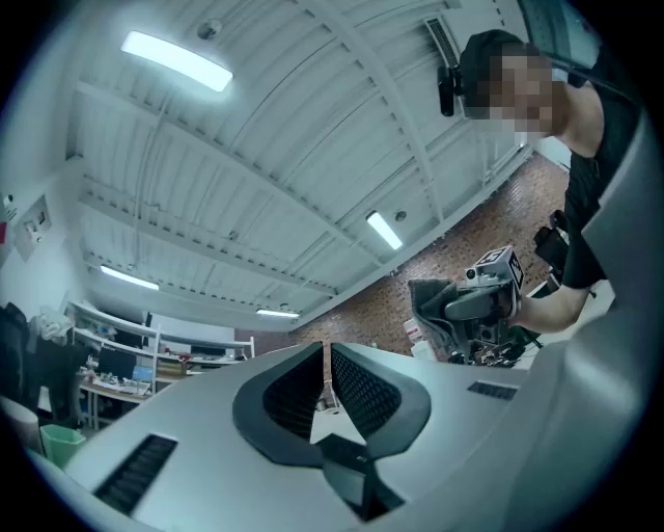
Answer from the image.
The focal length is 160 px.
Q: The point at x=375, y=287 further away than the point at x=200, y=232? Return JSON.
A: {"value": true}
Q: Depth ordering question: the point at x=450, y=247 in front of the point at x=387, y=268 relative to the camera? Return JSON.
A: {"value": true}
Q: camera to the point at x=194, y=240 distance pls
(Unit: feet) Return JSON.
A: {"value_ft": 5.9}
Q: From the camera, how far is the point at x=375, y=202, in feet? Return JSON.
A: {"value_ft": 6.8}
Q: does the point at x=213, y=215 sit further than 10 feet away from the lens
Return JSON.
A: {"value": false}
